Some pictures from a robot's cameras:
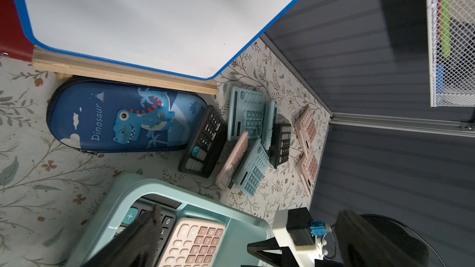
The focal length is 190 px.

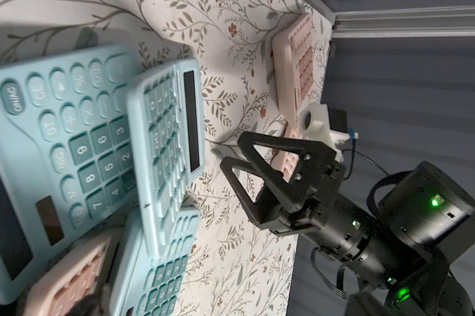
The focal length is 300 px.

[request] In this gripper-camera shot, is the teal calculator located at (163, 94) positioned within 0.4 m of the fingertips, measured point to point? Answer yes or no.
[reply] Yes
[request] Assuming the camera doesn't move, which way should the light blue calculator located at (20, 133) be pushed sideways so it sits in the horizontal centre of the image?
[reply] right
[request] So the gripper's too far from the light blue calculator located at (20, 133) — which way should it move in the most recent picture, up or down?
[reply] up
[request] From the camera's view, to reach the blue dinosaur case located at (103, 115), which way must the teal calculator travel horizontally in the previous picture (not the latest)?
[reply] left
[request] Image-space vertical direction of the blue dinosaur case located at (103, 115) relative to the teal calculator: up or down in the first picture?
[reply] up
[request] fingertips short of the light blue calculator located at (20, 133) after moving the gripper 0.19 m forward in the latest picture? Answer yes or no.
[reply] No
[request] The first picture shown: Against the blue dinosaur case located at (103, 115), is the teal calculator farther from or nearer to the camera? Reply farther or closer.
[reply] farther
